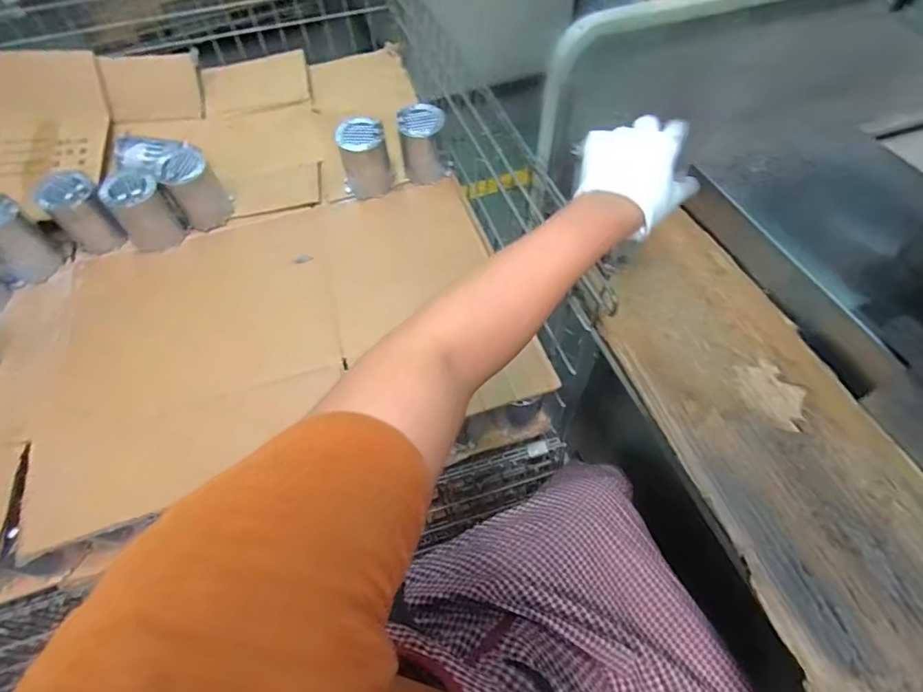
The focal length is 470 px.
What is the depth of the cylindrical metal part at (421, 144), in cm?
90.2
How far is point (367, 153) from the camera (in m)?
0.846
